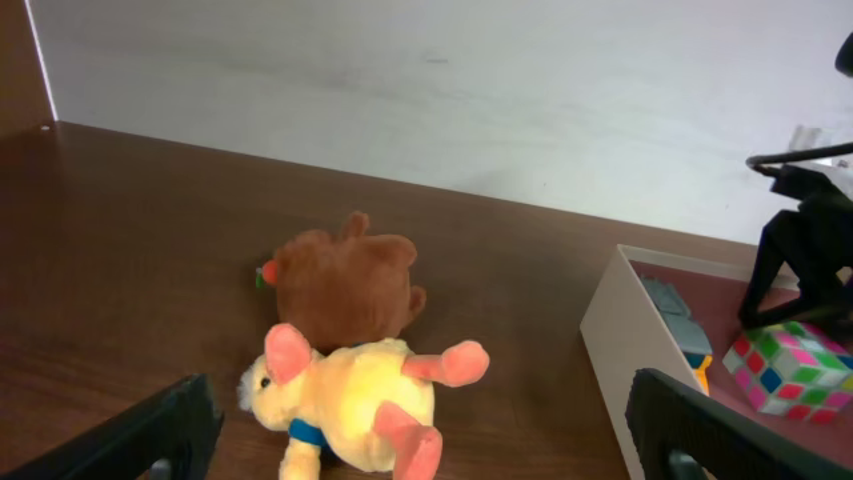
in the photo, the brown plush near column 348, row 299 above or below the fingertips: above
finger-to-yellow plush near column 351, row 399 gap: 5.4 inches
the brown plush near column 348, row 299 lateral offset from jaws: 2.1 inches left
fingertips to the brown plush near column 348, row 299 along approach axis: 6.7 inches
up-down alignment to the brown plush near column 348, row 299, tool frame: 3.5 inches down
